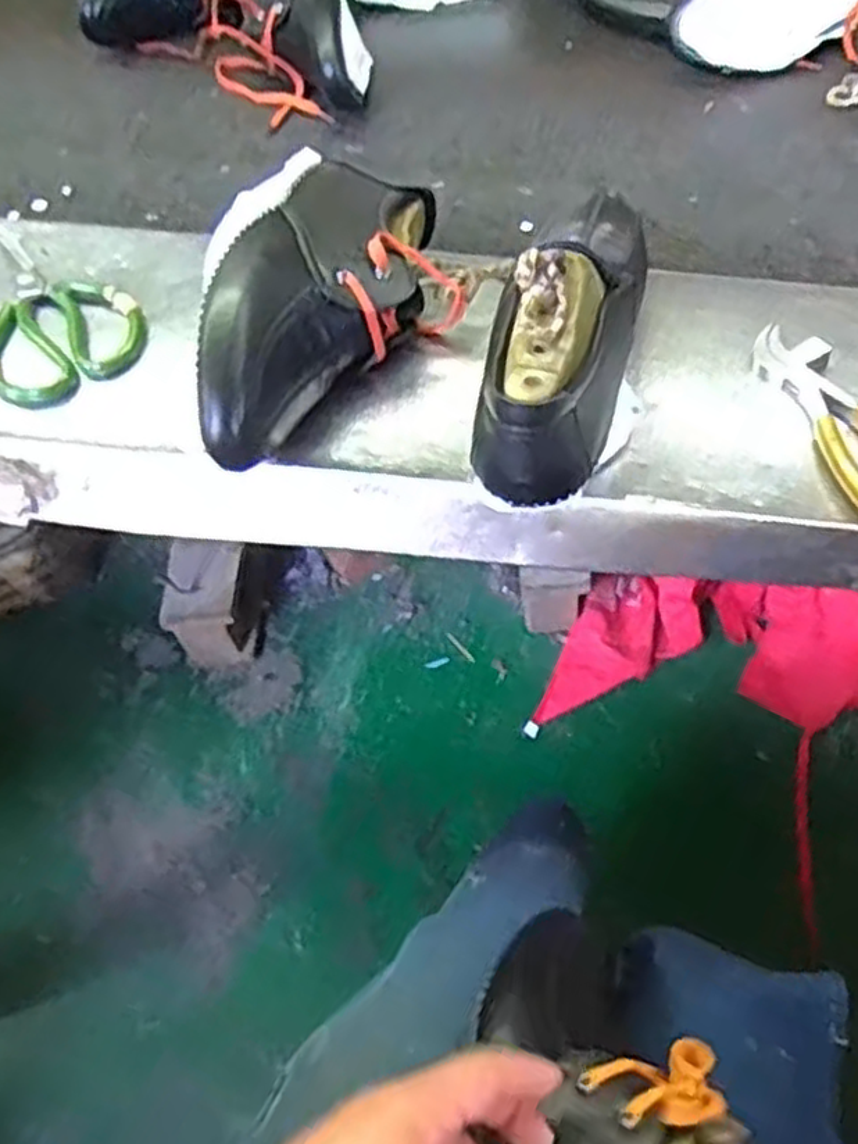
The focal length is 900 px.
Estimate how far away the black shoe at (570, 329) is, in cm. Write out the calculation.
Edges: (600, 190), (522, 506)
Physical size parallel to the image plane ≈ 19.4 cm
Size in pixels = √((600 - 522)² + (506 - 190)²) = 325 px
Depth = focal length · physical size / size in pixels = 900 · 19.4 / 325 = 53.7 cm
